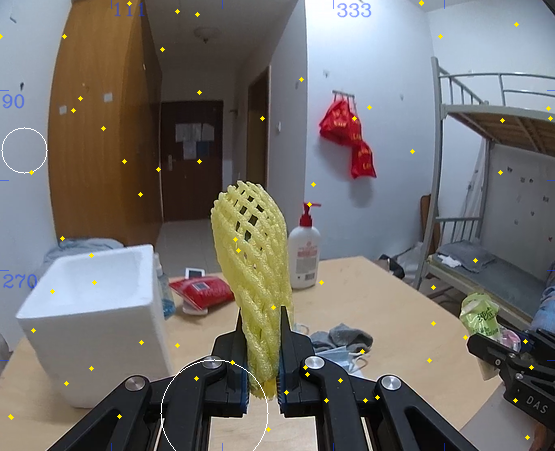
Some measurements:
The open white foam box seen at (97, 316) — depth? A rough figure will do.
18 centimeters
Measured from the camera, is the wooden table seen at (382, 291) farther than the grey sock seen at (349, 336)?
yes
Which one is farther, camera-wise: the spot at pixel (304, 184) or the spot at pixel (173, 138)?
the spot at pixel (173, 138)
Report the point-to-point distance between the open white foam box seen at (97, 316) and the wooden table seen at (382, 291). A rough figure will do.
59 centimeters
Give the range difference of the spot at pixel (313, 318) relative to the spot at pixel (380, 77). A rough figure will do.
-130 centimeters
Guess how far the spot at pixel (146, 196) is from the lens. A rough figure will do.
239 centimeters
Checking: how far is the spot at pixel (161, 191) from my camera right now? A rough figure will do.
380 centimeters
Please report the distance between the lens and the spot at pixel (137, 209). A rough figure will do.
195 centimeters
